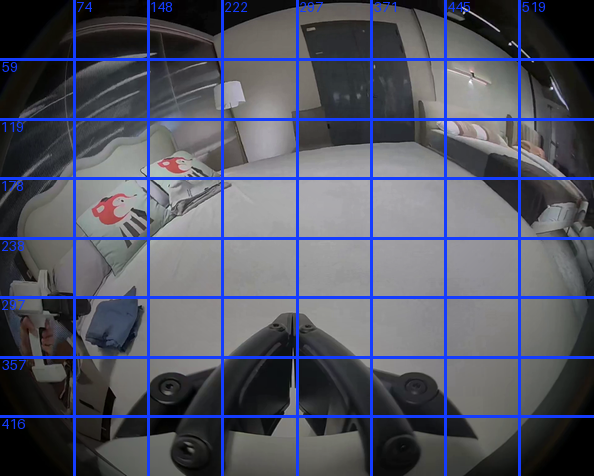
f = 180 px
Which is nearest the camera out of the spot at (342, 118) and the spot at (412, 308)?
Looks like the spot at (412, 308).
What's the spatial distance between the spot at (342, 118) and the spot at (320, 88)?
Just about 0.56 m.
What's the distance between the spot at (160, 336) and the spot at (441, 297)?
Somewhere around 0.50 m.
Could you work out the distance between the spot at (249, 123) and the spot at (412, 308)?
Estimated: 2.95 m.
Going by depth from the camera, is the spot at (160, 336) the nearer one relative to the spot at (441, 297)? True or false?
false
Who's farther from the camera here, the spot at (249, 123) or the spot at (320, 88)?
The spot at (249, 123) is further.
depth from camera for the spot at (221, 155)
It's 2.02 m away.
